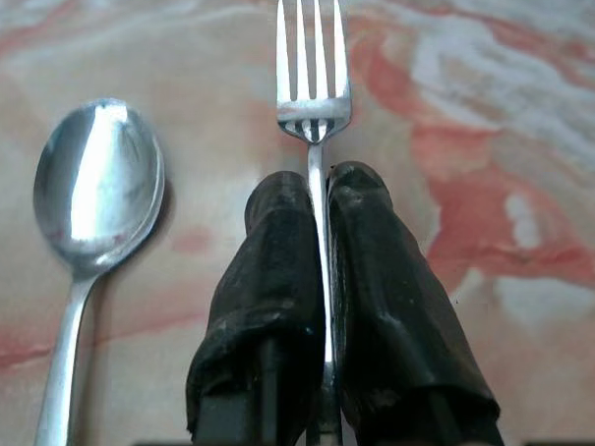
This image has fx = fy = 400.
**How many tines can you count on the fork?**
The fork has four tines.

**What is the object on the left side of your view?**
A shiny metal spoon.

**Estimate how far from the lens the spot at x=584, y=382 is. (in centimetres) Answer in a sentence.**
As far as I can tell, the spot at x=584, y=382 is 11.2 centimeters from the camera.

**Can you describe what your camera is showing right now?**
My two black gripper fingers are closed around the handle of a metal fork, with a metal spoon lying to the left on a reddish, cream and white marbled surface.

**Need depth of the fork at x=315, y=110 from the camera. (in centimetres) Answer in a sentence.**
The z-distance from the camera to the fork at x=315, y=110 is 13.2 centimeters.

**In this picture, how far from the camera is the spot at x=18, y=193 in centimetres? Answer in a sentence.**
The picture puts the spot at x=18, y=193 at a depth of 13.1 centimeters.

